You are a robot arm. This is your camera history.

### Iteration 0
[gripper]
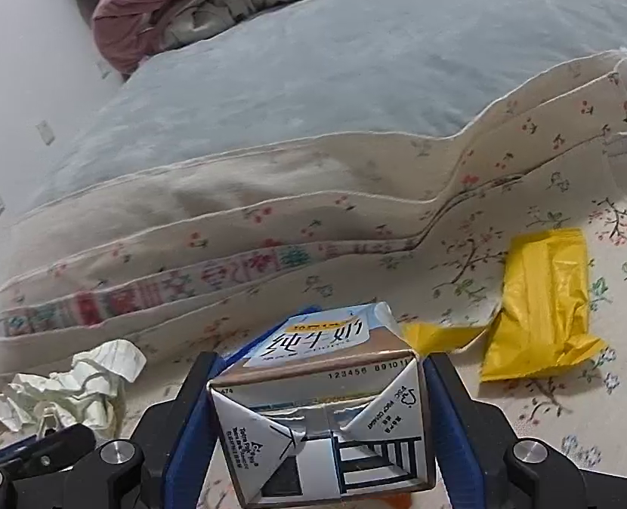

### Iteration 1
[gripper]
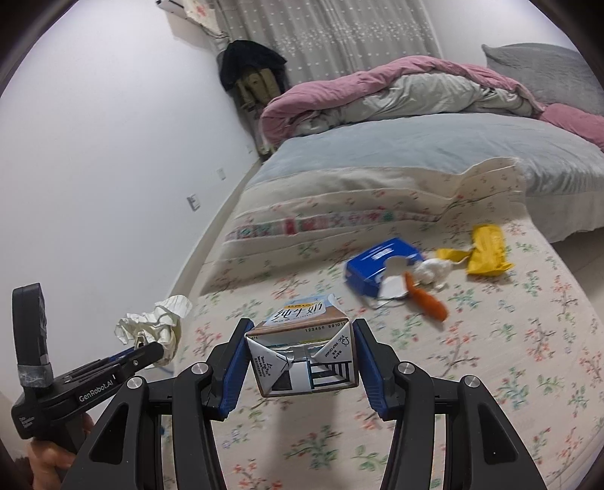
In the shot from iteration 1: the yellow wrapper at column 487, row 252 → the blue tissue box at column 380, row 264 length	162 millimetres
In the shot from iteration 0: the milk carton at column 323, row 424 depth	93 millimetres
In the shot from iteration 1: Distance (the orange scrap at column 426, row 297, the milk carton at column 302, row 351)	196 millimetres
